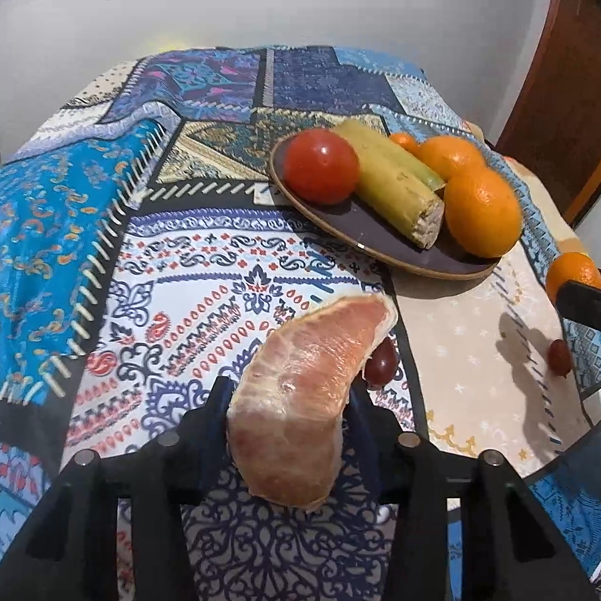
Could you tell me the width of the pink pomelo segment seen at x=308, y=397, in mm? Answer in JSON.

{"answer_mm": 41}

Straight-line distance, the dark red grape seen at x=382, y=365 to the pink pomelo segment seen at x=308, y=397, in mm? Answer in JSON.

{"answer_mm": 44}

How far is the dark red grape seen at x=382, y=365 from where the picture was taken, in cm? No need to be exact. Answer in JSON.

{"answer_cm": 13}

